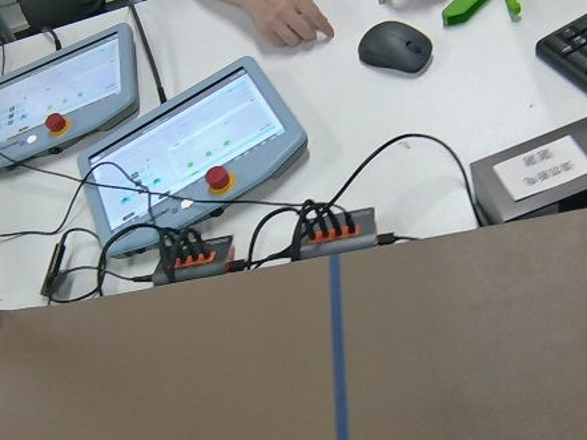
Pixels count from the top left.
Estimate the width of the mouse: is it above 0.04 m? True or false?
True.
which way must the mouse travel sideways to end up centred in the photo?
left
